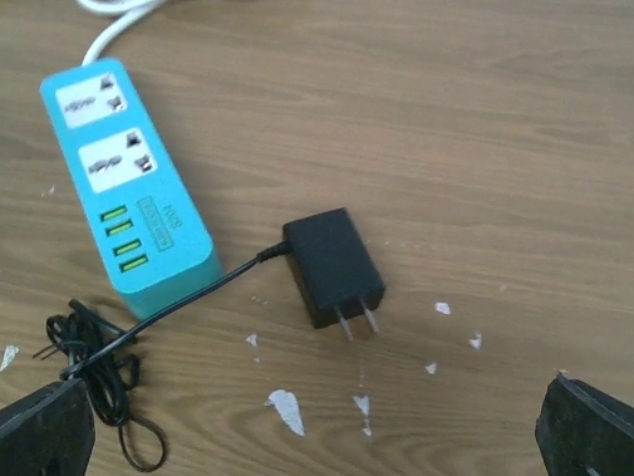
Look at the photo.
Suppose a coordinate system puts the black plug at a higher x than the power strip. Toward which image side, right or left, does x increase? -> right
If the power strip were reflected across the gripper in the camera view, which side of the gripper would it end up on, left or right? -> right
